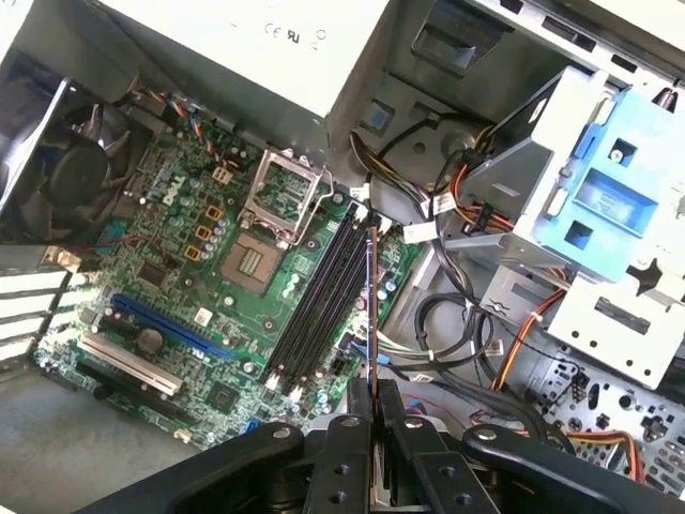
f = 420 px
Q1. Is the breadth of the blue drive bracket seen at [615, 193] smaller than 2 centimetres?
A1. no

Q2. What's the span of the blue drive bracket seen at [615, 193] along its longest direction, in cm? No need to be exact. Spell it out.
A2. eight centimetres

